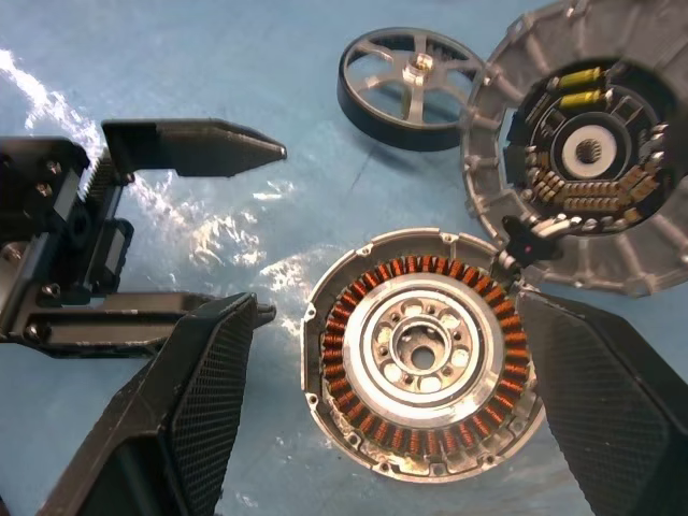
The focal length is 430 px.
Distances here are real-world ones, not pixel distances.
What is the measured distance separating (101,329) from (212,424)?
0.089m

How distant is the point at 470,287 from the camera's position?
0.648 ft

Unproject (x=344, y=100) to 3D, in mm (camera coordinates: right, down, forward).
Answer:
(3, -96, 259)

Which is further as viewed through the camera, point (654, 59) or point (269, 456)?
point (269, 456)

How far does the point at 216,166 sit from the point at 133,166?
0.038m

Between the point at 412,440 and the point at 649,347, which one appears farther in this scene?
the point at 412,440

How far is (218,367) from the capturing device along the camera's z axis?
77 millimetres

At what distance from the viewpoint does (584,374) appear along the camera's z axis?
7.7cm

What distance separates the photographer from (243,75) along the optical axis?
35.4 cm

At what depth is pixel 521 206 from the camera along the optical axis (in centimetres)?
17.7

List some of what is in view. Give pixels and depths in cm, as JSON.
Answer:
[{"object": "open motor housing", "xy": [421, 348], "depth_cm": 18.8}]

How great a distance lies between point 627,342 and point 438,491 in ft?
0.499

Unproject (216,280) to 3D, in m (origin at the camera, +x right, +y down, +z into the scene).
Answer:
(-0.079, 0.015, 0.270)

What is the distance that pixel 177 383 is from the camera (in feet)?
0.212

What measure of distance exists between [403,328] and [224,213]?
0.526ft

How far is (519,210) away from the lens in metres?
0.178

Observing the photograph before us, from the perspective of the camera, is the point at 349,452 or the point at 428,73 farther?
the point at 428,73

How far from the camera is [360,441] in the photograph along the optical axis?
0.173m
